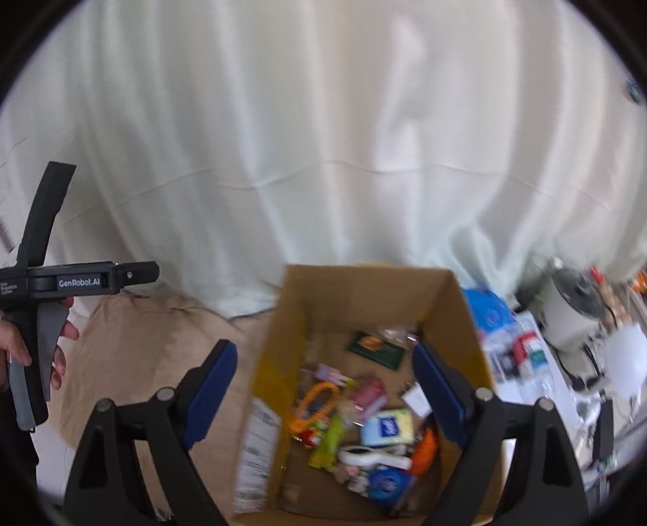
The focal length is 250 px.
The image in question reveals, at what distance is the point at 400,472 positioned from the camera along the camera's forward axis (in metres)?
0.216

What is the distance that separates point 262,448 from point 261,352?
0.106m

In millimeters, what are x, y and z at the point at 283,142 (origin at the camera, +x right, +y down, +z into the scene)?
(-50, -164, 274)

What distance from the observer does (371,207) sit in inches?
13.80

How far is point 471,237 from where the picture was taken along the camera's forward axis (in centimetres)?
40.2

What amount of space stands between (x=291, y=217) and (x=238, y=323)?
25.9 centimetres

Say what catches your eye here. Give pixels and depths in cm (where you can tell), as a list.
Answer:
- orange ring toy (318, 405)
- box (364, 291): 36.8 cm
- white drape (324, 142): 30.1 cm
- dark green packet (376, 344): 40.5 cm
- blue bag (489, 312): 36.3 cm
- blue round tin (386, 482): 21.1 cm

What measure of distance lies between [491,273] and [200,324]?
1.982 ft

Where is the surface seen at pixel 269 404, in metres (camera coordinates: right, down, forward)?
(-0.060, 0.143, 0.242)

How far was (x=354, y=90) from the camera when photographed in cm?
23.7

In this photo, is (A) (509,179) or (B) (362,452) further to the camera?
(A) (509,179)

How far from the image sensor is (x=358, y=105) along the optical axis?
0.250 m

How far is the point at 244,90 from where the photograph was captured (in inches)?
8.56

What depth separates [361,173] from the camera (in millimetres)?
316

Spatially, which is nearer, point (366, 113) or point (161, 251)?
point (366, 113)

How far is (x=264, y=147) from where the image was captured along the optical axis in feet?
0.867

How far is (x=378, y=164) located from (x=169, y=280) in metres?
0.454

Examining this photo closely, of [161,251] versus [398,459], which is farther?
[161,251]
